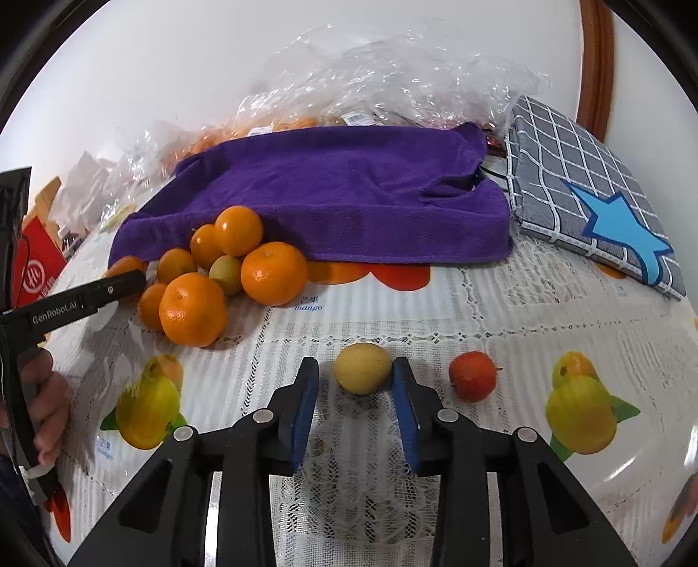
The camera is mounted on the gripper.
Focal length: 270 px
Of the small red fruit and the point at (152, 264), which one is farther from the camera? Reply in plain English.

the point at (152, 264)

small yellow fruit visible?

Yes

